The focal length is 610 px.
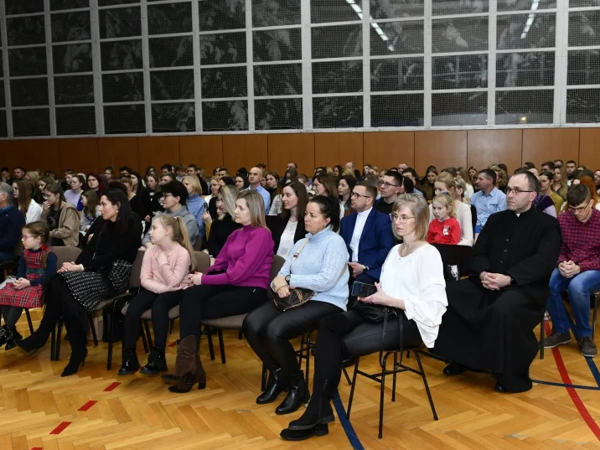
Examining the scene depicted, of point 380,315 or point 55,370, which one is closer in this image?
point 380,315

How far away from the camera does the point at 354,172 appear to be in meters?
13.6

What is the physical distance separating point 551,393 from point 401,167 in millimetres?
8222

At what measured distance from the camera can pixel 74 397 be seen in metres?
4.33

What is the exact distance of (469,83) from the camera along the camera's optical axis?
1484cm

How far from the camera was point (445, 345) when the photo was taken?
14.0 feet

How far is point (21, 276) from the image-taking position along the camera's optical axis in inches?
219

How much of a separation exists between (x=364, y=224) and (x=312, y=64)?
1173 cm

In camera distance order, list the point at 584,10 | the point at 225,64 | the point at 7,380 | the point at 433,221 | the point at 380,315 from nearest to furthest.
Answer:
1. the point at 380,315
2. the point at 7,380
3. the point at 433,221
4. the point at 584,10
5. the point at 225,64

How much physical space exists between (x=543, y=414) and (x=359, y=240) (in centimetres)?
185

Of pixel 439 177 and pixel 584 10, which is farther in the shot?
pixel 584 10

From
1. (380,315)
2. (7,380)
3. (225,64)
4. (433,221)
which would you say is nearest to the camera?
(380,315)

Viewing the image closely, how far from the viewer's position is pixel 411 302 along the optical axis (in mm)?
3612

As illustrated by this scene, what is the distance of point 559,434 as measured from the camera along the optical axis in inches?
136

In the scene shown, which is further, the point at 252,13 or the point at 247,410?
the point at 252,13

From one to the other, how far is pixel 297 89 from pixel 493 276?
498 inches

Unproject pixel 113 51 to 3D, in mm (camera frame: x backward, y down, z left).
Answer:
(-17461, -4860, 5209)

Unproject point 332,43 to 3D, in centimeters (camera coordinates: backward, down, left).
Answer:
(-1570, -467, -84)

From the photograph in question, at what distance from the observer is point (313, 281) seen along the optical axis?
4014 millimetres

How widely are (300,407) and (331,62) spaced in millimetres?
12960

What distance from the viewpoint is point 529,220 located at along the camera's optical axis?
437 cm

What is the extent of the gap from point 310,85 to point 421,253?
12881 millimetres

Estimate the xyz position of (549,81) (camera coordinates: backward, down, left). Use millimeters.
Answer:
(-14243, -3410, -5930)
